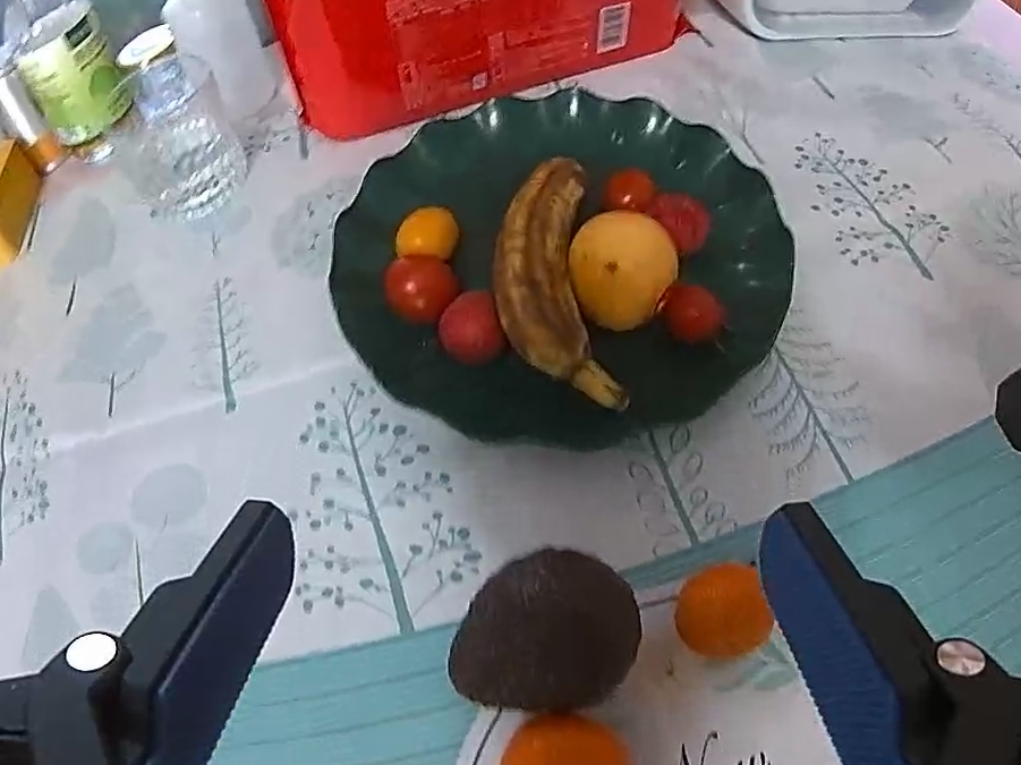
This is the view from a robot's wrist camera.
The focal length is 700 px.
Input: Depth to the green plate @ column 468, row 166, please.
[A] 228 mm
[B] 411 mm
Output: [B]
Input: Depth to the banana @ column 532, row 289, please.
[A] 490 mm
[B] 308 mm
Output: [B]
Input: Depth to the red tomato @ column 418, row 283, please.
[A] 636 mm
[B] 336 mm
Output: [B]
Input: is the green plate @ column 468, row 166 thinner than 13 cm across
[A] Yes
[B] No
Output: [B]
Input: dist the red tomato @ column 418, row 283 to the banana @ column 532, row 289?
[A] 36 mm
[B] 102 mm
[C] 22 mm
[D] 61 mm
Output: [D]
